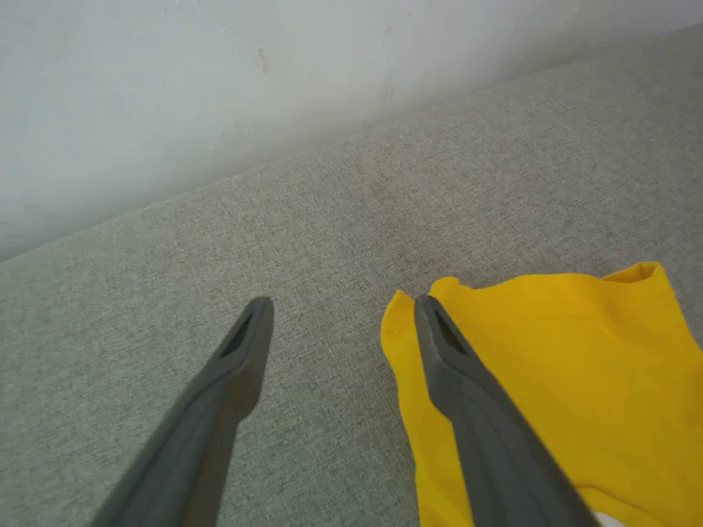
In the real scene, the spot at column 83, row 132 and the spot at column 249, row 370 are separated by 0.277 m, point to point.
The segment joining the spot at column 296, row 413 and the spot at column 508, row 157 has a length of 0.200 m.
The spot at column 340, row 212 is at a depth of 0.211 m.
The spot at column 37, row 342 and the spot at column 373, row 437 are 0.163 m apart.
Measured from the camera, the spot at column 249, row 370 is 0.083 m away.
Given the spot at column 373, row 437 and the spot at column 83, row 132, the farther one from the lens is the spot at column 83, row 132.
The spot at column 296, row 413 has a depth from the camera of 0.153 m.
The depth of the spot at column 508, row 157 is 0.234 m.
